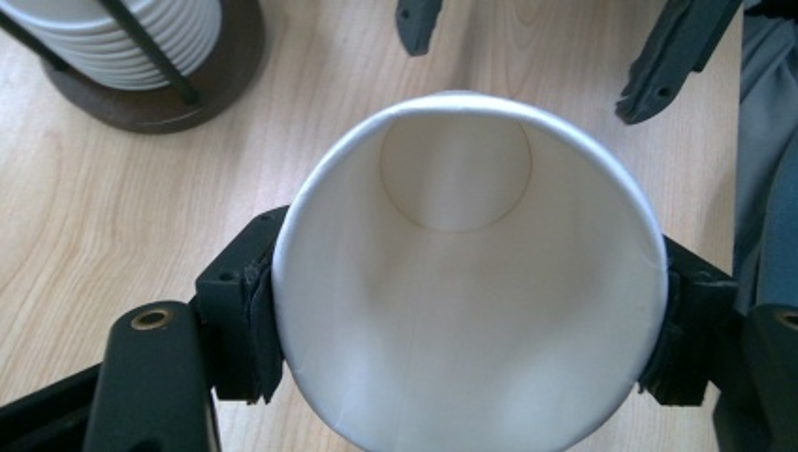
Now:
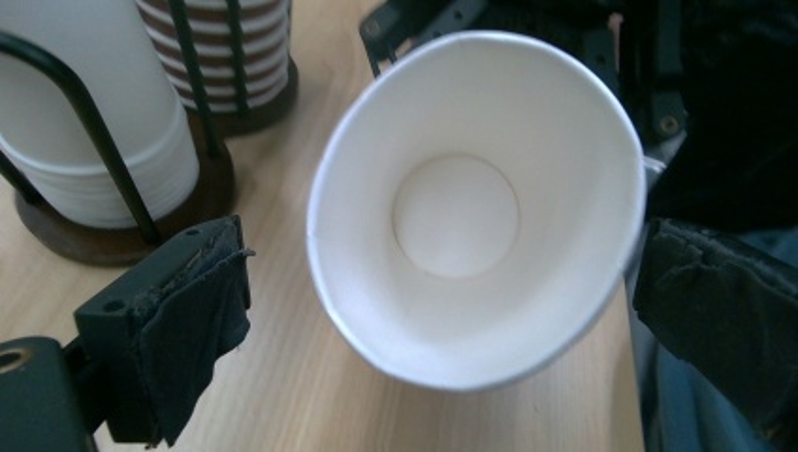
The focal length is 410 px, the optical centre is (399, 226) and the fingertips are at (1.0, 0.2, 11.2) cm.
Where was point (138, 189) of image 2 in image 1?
[155, 40]
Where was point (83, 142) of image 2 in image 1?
out of view
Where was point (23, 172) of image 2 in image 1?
[38, 36]
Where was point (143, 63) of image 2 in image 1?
out of view
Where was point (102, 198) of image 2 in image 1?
[122, 56]
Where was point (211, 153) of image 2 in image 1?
out of view
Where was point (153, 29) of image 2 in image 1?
out of view
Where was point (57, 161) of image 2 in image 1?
[61, 16]
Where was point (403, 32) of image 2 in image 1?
out of view
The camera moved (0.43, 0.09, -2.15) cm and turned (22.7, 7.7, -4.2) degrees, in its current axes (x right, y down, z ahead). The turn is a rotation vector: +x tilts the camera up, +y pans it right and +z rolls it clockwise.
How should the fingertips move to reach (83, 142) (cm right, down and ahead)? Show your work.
In image 1: out of view, so can't triangulate
Depth by eye ≈ 16.5 cm
Right of the camera = (x - centre x) · depth / focal length = (83 - 399) · 16.5 / 410 = -12.7 cm
Down from the camera = (y - centre y) · depth / focal length = (142 - 226) · 16.5 / 410 = -3.4 cm
From the fingertips = (right, down, depth) - fingertips = (-12.7, -3.4, 16.5) - (1.0, 0.2, 11.2) = (-13.7, -3.6, 5.3) cm
If I closed now, would that point be between the fingertips? no
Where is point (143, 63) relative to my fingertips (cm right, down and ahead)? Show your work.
In image 1: out of view, so can't triangulate
Depth by eye ≈ 17.1 cm
Right of the camera ≈ -10.8 cm
Down from the camera ≈ -6.9 cm
From the fingertips = (right, down, depth) - fingertips = (-10.8, -6.9, 17.1) - (1.0, 0.2, 11.2) = (-11.8, -7.1, 5.9) cm
If I closed now, would that point be between the fingertips? no
